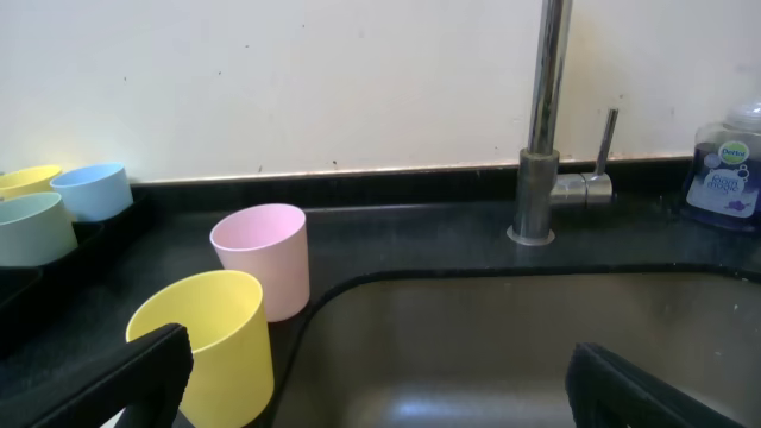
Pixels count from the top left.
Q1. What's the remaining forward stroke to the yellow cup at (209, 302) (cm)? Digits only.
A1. 13.7

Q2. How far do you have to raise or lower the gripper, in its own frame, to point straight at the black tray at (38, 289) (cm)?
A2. down 14.7

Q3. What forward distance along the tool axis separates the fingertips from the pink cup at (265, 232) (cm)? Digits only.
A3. 22.8

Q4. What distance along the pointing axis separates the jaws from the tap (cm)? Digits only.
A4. 28.4

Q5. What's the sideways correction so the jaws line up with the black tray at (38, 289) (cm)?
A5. left 31.3

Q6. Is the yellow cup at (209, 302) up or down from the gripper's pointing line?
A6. down

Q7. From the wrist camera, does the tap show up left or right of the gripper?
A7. right

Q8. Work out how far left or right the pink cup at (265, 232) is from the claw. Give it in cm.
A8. left 10.6

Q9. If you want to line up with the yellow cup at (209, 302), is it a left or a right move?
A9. left

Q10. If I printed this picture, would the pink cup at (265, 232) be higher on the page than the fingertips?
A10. yes

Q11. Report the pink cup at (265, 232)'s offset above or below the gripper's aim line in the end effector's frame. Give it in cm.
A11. down 9.9

